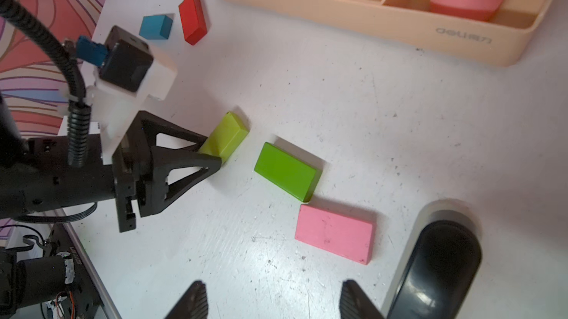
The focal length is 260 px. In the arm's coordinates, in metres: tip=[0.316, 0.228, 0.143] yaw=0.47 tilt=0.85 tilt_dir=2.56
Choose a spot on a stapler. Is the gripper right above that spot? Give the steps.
Stapler: pixel (433, 276)
Where the gripper would land: (355, 256)
Offset right in the image ≈ 0.050 m
Offset up in the image ≈ -0.001 m
Image right, in the arm's axes = (cos(yaw), sin(yaw)) = (cos(0.47), sin(0.47)) = (0.892, 0.453)
Image up, in the arm's axes = (-sin(yaw), cos(yaw)) = (-0.453, 0.892)
Move = offset right * image right + offset up * image up = 0.050 * (0.892, 0.453) + (-0.001) * (-0.453, 0.892) = (0.045, 0.022) m
Goal = tip + move = (0.316, 0.228) + (0.045, 0.022) = (0.361, 0.250) m
Distance to move = sqrt(0.045^2 + 0.022^2) = 0.050 m
Lined up (within 0.02 m)? 0.050 >= 0.02, so no
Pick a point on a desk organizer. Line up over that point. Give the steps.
Desk organizer: pixel (398, 24)
Where the gripper would land: (355, 256)
Offset right in the image ≈ 0.047 m
Offset up in the image ≈ 0.152 m
Image right, in the arm's axes = (cos(yaw), sin(yaw)) = (cos(0.47), sin(0.47)) = (0.892, 0.453)
Image up, in the arm's axes = (-sin(yaw), cos(yaw)) = (-0.453, 0.892)
Move = offset right * image right + offset up * image up = 0.047 * (0.892, 0.453) + 0.152 * (-0.453, 0.892) = (-0.027, 0.157) m
Goal = tip + move = (0.316, 0.228) + (-0.027, 0.157) = (0.289, 0.385) m
Distance to move = sqrt((-0.027)^2 + 0.157^2) = 0.159 m
Already lined up (within 0.02 m)? 0.159 >= 0.02, so no
